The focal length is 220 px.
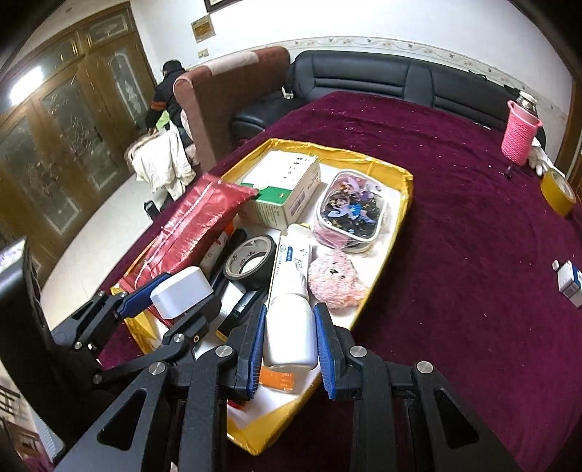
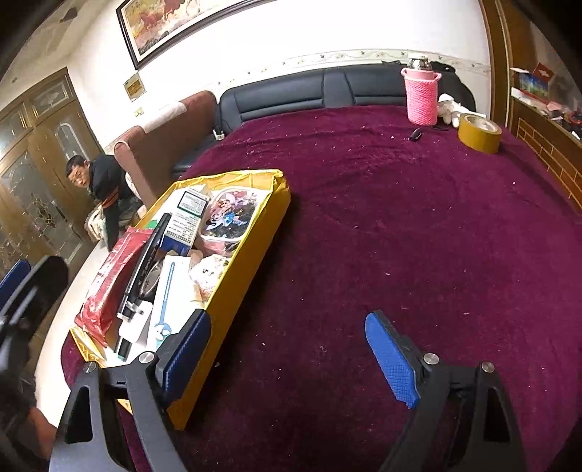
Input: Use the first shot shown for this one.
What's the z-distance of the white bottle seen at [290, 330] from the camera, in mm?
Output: I'd say 101 mm.
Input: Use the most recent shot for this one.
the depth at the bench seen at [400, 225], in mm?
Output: 229 mm or so.
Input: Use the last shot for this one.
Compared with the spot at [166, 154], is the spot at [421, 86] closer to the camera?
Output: Yep.
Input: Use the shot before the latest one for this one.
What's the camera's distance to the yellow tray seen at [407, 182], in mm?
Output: That's 225 mm.
